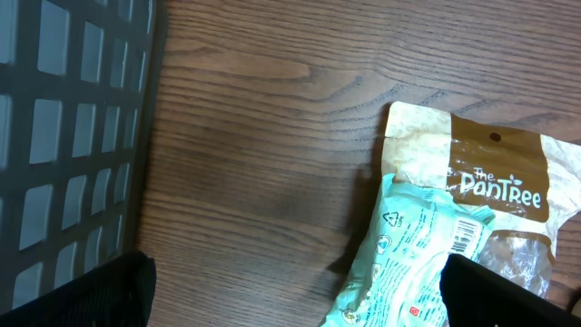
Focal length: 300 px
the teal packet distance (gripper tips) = 118 millimeters.
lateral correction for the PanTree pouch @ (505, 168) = Right.
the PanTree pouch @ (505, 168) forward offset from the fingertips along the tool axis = 104 millimeters.
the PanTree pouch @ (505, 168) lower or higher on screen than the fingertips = Higher.
